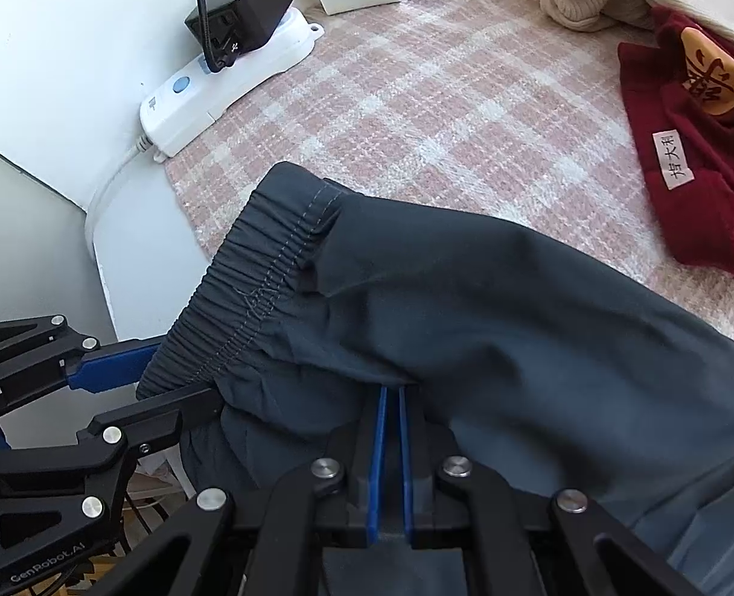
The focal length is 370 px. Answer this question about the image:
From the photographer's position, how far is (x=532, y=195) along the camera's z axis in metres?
0.14

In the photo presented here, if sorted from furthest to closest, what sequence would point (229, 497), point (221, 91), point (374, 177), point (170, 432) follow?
point (221, 91), point (374, 177), point (170, 432), point (229, 497)

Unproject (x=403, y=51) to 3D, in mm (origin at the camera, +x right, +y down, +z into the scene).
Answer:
(18, -142, 180)

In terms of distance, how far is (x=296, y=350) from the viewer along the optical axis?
0.12m

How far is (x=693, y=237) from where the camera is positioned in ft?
0.33

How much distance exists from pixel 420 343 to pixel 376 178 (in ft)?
0.27

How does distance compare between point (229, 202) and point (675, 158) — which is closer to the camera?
point (675, 158)

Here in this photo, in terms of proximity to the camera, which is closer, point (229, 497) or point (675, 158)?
point (229, 497)

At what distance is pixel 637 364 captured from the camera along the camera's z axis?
0.288 ft

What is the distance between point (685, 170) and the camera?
0.344 feet

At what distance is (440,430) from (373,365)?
0.107 ft

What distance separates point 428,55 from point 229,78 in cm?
11.7

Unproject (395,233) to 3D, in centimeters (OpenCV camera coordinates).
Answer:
(0.8, -1.9, 11.1)

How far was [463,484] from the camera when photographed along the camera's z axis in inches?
2.71

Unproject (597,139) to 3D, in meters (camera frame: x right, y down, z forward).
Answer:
(0.104, -0.073, 0.135)

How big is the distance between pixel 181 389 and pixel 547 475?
129mm

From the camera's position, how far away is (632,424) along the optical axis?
84 millimetres

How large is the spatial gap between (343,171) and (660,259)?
143mm

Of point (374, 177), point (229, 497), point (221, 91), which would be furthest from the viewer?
point (221, 91)

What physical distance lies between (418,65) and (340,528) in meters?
0.21

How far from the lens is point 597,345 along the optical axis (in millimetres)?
93

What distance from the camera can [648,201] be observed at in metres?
0.12

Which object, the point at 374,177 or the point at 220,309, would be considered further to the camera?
the point at 374,177
